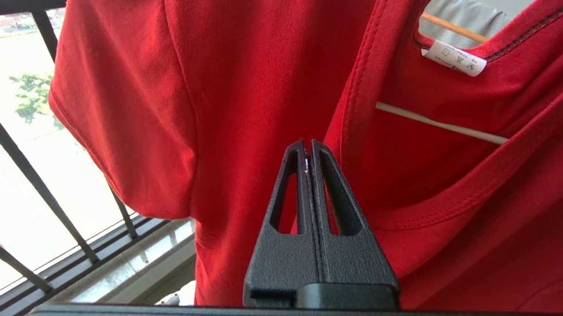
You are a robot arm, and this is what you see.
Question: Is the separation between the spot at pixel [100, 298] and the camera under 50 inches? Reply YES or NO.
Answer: YES.

